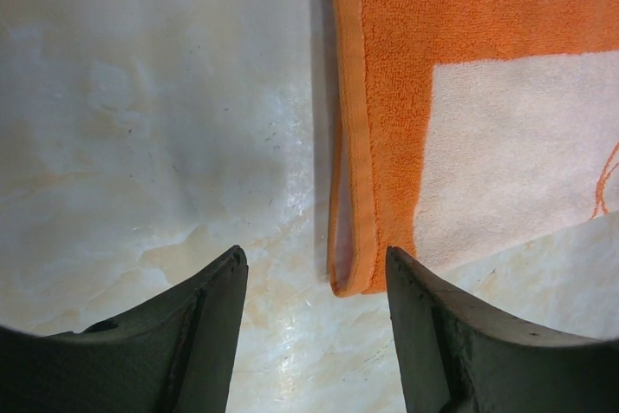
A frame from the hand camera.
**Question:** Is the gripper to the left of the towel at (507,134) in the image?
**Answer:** Yes

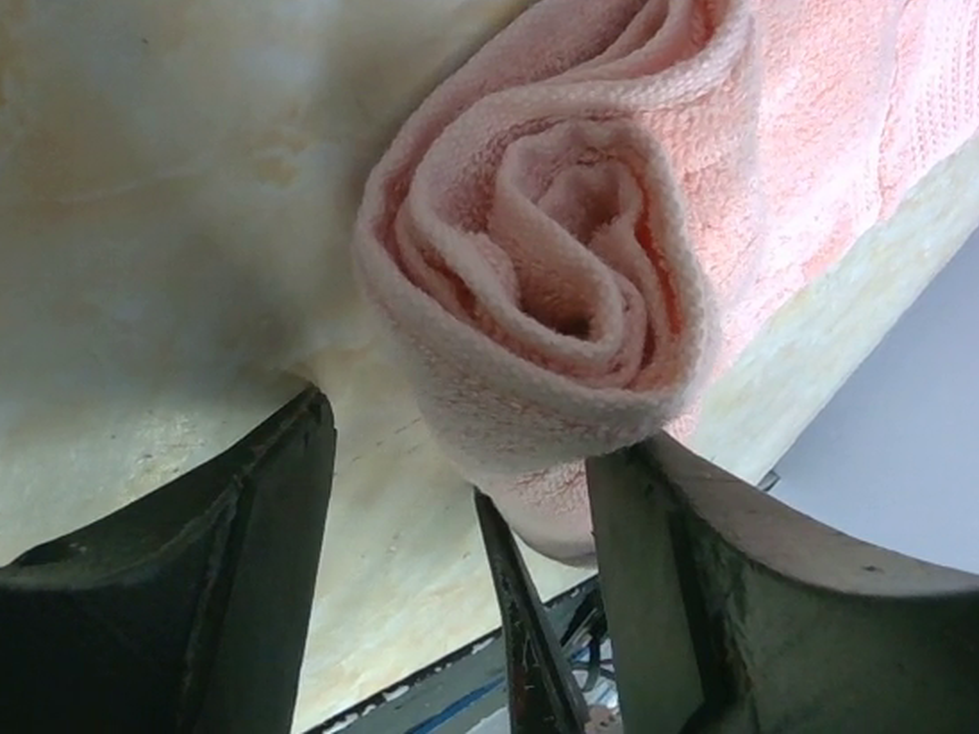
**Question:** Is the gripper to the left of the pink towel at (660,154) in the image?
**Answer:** Yes

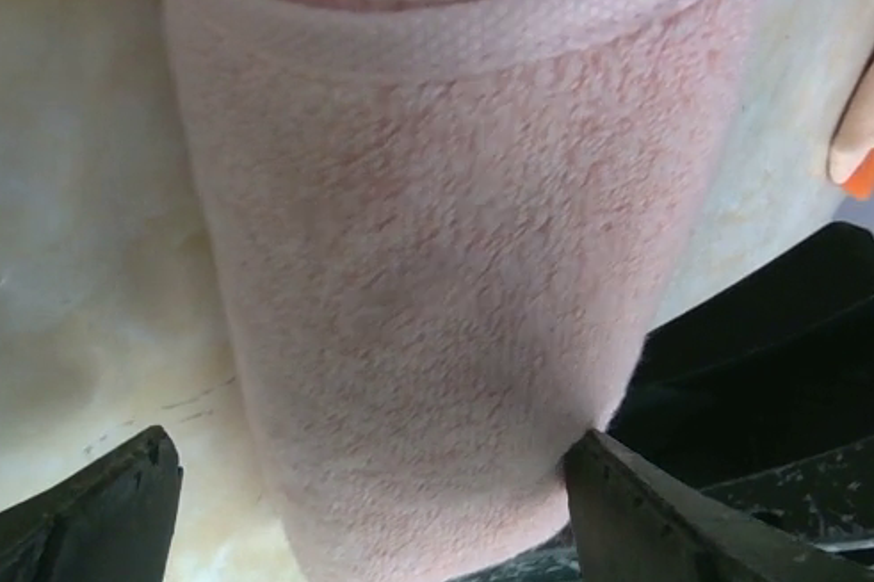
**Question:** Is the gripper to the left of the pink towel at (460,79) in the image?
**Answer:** Yes

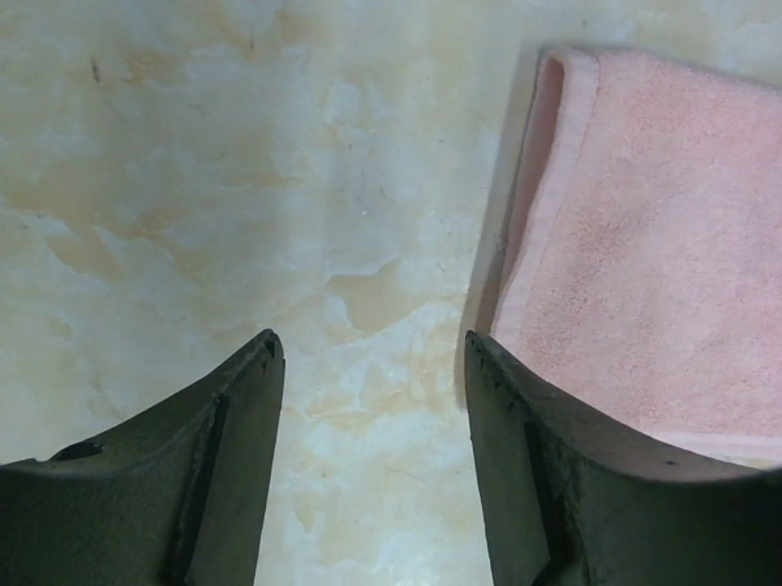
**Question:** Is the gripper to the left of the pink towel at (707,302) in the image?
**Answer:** Yes

